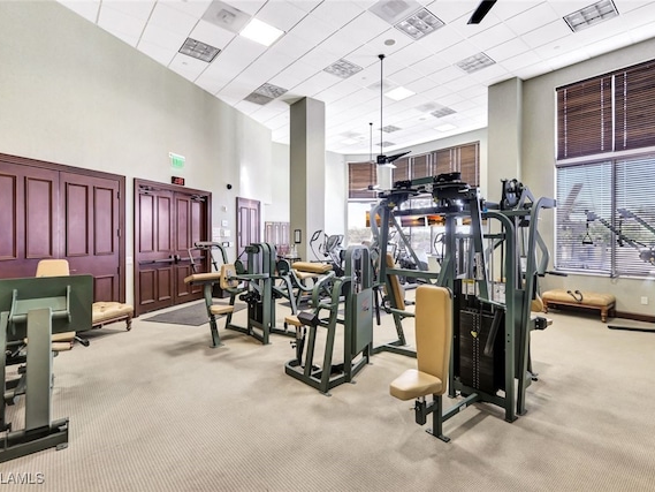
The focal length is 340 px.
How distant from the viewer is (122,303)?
574cm

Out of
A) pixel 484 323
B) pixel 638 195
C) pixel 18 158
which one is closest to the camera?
pixel 484 323

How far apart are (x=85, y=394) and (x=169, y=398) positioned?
78cm

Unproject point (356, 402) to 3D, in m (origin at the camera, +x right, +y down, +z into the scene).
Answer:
(0.25, 1.35, 2.94)

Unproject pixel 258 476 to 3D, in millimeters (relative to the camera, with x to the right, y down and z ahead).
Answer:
(-413, 1384, 2062)

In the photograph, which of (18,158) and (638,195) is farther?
(638,195)

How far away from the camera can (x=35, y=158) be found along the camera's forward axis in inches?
182

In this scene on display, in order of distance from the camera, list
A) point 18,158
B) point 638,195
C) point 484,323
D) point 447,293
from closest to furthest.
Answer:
point 447,293, point 484,323, point 18,158, point 638,195

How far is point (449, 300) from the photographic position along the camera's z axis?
7.42 feet

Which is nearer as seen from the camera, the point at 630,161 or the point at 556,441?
the point at 556,441

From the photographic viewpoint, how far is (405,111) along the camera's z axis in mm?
8483

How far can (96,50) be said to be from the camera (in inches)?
206

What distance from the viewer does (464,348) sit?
295cm

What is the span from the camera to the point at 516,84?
6735 mm

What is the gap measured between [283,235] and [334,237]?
4.12 m

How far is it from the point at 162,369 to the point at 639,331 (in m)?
6.57

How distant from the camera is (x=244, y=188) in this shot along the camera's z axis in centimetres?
869

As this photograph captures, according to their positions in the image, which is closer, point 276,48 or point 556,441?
point 556,441

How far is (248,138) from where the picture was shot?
8.67 m

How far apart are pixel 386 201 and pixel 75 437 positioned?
11.1 feet

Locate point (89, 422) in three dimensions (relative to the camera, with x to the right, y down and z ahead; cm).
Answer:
(-183, 135, 266)

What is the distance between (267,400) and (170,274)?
467 cm

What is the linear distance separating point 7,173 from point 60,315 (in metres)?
3.12
